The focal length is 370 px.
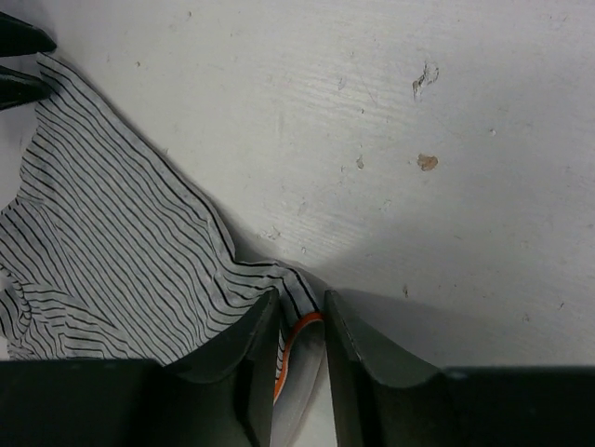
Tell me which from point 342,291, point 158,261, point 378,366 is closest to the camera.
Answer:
point 378,366

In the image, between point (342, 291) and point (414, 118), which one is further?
point (342, 291)

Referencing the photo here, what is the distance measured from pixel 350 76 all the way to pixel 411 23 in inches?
1.00

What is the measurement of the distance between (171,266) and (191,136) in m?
0.072

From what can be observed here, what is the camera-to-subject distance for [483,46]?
10.9 centimetres

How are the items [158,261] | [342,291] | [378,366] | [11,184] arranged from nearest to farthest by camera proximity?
[378,366] < [342,291] < [158,261] < [11,184]

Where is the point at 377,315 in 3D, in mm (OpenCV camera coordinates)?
(29, 34, 146)

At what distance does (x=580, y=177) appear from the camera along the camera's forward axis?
10.5cm

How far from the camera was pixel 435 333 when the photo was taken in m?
0.136

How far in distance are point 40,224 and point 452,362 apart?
0.271 metres

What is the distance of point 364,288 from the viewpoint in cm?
14.6

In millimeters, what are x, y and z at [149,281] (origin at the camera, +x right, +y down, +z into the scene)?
(-91, 30, 212)

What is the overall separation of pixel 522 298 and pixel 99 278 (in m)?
0.235

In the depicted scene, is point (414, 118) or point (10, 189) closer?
point (414, 118)

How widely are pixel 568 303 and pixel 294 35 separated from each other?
0.131 metres

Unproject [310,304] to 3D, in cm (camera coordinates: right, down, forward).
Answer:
(0.2, 3.1, 15.1)

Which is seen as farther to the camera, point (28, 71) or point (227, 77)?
point (28, 71)

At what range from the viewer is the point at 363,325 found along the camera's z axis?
103mm

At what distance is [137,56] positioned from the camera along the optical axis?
17.9 cm

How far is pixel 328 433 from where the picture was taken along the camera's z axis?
0.172 m

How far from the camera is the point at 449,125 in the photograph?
0.118m

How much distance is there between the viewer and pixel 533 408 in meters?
0.031

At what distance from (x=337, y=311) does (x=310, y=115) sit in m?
0.075
